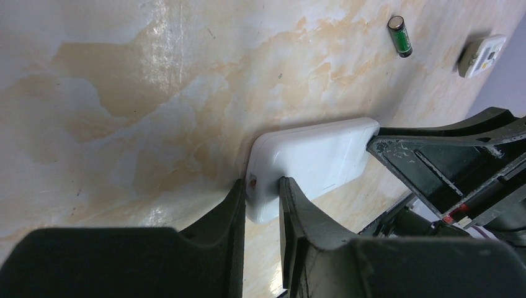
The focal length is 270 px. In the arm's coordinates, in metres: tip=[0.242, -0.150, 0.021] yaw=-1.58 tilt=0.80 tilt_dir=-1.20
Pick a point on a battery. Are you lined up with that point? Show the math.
Battery: at (395, 25)
Spot straight below the gripper: (267, 183)
Offset right in the image ≈ 0.119 m
Offset up in the image ≈ 0.068 m
Image right, in the arm's axes = (cos(yaw), sin(yaw)) = (cos(-1.58), sin(-1.58)) = (-0.009, -1.000)
Image up, in the arm's axes = (-sin(yaw), cos(yaw)) = (1.000, -0.009)
Move = offset right * image right + offset up * image up = 0.119 * (-0.009, -1.000) + 0.068 * (1.000, -0.009) = (0.067, -0.120) m
Goal = tip + move = (0.242, -0.150) + (0.067, -0.120) = (0.309, -0.270) m
Length of the move = sqrt(0.067^2 + (-0.120)^2) = 0.137 m
Lined up (within 0.02 m)? 0.137 >= 0.02, so no
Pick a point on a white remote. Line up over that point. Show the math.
White remote: at (482, 51)
Spot straight below the gripper: (267, 183)
Offset right in the image ≈ 0.357 m
Offset up in the image ≈ 0.014 m
Image right, in the arm's axes = (cos(yaw), sin(yaw)) = (cos(-1.58), sin(-1.58)) = (-0.009, -1.000)
Image up, in the arm's axes = (-sin(yaw), cos(yaw)) = (1.000, -0.009)
Move = offset right * image right + offset up * image up = 0.357 * (-0.009, -1.000) + 0.014 * (1.000, -0.009) = (0.011, -0.357) m
Goal = tip + move = (0.242, -0.150) + (0.011, -0.357) = (0.253, -0.507) m
Length of the move = sqrt(0.011^2 + (-0.357)^2) = 0.357 m
Lined up to begin with (within 0.02 m)? 0.357 >= 0.02, so no
